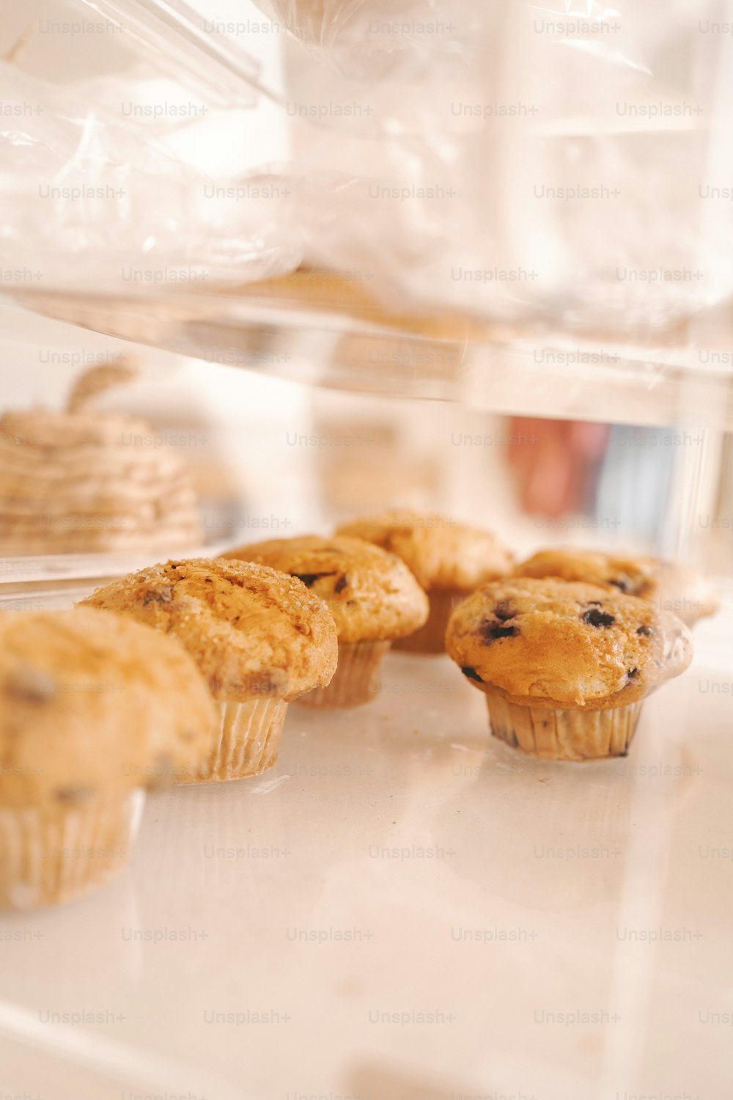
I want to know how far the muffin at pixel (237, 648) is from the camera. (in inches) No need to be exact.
Depth: 13 inches.
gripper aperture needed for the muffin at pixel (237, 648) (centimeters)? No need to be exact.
I'd estimate 7 centimeters.
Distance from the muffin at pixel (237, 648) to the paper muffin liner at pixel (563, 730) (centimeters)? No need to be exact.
Straight line: 13 centimeters.
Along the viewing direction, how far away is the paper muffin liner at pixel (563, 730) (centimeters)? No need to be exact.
Close to 37 centimeters.
